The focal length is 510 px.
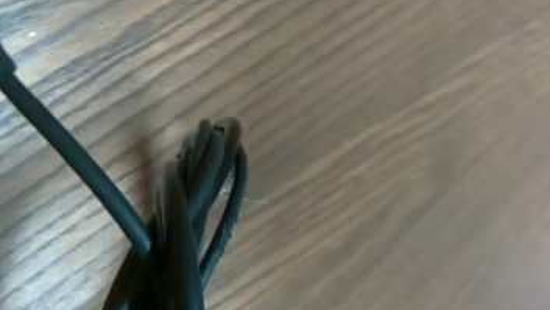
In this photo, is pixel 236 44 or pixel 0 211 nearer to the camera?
pixel 0 211

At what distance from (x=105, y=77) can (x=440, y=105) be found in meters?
0.247

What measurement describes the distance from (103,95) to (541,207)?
446mm

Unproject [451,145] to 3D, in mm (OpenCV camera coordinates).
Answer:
(123, -6, 381)

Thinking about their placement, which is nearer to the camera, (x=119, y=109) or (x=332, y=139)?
(x=119, y=109)

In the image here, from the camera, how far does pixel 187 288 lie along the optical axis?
0.085 meters

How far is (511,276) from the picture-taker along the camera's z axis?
0.475 m

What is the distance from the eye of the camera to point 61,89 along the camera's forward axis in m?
0.182

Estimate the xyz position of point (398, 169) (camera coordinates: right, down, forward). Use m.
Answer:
(0.077, 0.009, 0.339)

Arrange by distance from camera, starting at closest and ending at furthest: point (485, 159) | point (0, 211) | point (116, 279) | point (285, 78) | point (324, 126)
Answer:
point (0, 211)
point (116, 279)
point (285, 78)
point (324, 126)
point (485, 159)

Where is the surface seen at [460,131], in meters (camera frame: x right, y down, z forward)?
(0.132, -0.016, 0.389)

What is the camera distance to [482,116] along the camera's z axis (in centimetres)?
40.8

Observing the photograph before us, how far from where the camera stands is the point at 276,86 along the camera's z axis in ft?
0.849

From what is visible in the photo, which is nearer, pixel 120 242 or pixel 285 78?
pixel 120 242

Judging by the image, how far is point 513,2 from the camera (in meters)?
0.425

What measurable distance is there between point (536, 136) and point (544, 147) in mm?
21

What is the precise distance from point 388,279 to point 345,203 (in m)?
0.075

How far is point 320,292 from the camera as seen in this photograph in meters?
0.297

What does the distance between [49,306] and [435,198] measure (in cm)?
27.6

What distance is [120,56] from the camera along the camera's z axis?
0.198 m

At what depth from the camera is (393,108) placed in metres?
0.329

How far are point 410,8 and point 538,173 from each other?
9.64 inches

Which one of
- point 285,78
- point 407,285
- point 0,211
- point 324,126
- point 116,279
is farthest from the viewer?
point 407,285
